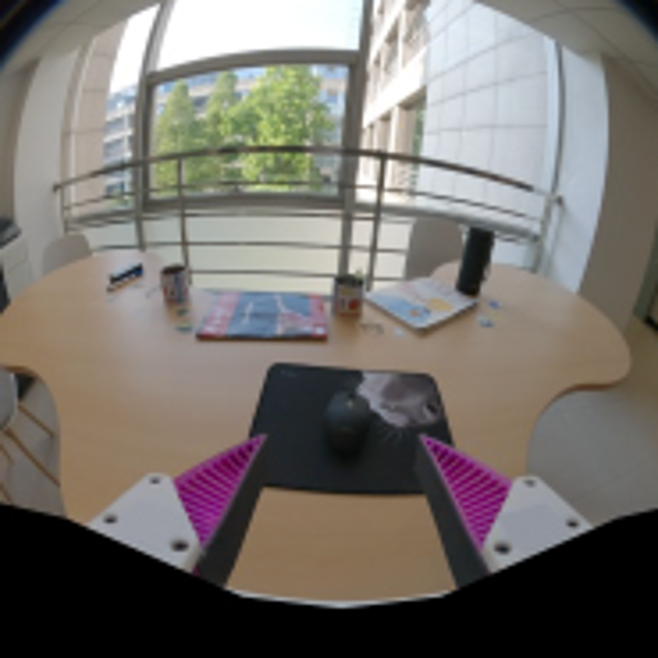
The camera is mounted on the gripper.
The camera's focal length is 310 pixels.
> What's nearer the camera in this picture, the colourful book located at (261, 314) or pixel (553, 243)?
That's the colourful book located at (261, 314).
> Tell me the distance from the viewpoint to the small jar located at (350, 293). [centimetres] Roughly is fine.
Its depth is about 68 cm.
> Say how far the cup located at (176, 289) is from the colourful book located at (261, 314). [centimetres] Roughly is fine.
roughly 24 cm
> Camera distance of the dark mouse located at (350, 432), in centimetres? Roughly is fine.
The dark mouse located at (350, 432) sits about 40 cm away.
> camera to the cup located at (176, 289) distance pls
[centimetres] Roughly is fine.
That's 71 cm.
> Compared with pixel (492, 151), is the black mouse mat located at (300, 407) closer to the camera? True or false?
True.
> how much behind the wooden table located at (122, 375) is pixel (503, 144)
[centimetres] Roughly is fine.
Roughly 177 cm farther from the camera.
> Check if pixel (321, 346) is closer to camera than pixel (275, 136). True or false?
True.
